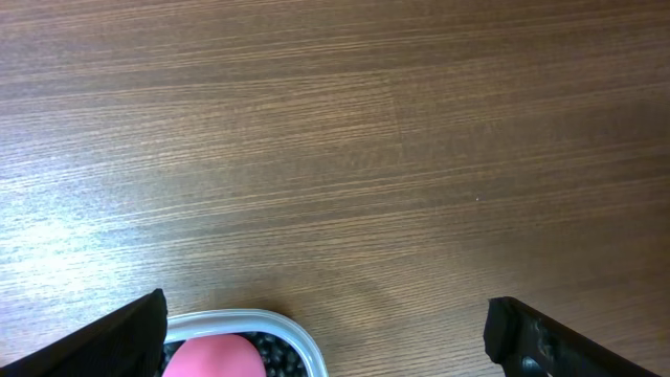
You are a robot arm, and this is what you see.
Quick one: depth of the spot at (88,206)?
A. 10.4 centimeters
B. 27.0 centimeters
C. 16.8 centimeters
B
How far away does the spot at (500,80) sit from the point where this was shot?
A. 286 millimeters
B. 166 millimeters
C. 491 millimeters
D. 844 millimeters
A
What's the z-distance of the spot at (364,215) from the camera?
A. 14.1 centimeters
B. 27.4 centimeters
B
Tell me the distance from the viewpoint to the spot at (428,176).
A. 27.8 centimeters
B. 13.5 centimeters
A
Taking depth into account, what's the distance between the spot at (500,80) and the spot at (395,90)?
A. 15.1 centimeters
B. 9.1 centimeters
B
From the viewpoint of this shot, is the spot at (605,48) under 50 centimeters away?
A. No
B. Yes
B
